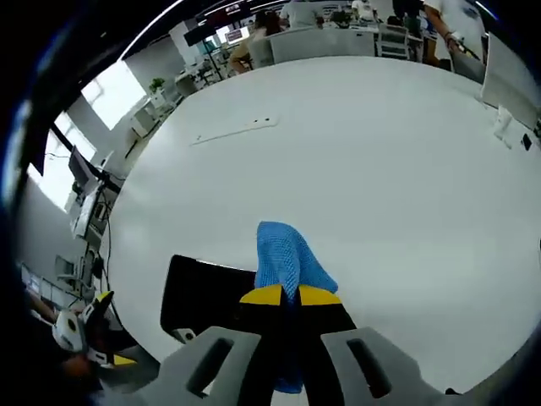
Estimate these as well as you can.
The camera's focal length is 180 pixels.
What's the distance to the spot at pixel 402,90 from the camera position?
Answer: The depth is 13.9 in.
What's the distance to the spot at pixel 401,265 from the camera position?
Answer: The depth is 7.2 in.
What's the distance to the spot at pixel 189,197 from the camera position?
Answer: The depth is 13.7 in.
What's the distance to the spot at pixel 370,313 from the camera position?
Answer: The depth is 6.6 in.
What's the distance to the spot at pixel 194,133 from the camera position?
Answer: The depth is 19.4 in.
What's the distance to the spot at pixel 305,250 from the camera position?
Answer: The depth is 4.8 in.
